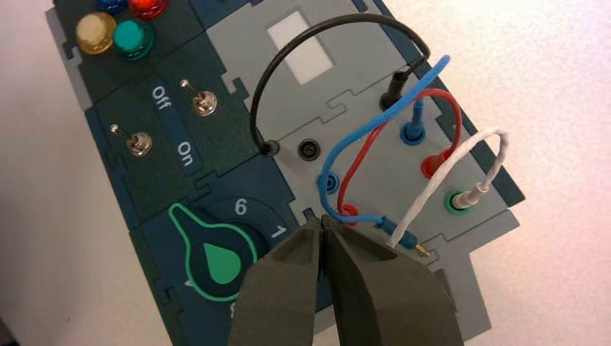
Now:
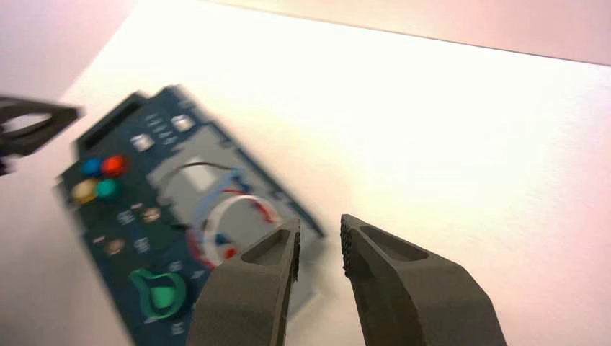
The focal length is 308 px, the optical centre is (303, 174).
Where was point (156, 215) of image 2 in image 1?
[217, 106]
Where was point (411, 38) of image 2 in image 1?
out of view
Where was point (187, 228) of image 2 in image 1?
[270, 146]
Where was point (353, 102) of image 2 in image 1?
out of view
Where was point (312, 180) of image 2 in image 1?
[464, 104]
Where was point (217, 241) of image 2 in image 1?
[324, 183]
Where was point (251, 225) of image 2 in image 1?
[392, 173]
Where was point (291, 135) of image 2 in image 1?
[443, 17]
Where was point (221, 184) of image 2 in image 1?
[344, 78]
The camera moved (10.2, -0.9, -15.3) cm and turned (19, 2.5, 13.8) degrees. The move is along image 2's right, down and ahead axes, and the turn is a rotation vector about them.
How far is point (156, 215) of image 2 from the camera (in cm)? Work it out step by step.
In image 1: (217, 106)
Lens distortion: small
Corrected for the turn = (217, 106) rotated by (-19, -2.5, -13.8) degrees = (201, 232)
Parallax in x = 201 − 156 = 45 px
Pixels from centre = 201 − 303 = -102 px
Depth = (focal length × move right − pixels from centre × move ahead) / parallax = (308 × 10.2 − (-102) × (-15.3)) / 45 = (3141.6 − 1560.6) / 45 = 1581 / 45 = 35.1 cm
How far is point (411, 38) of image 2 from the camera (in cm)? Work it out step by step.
In image 1: out of view, so can't triangulate
Estimated depth ≈ 47.8 cm
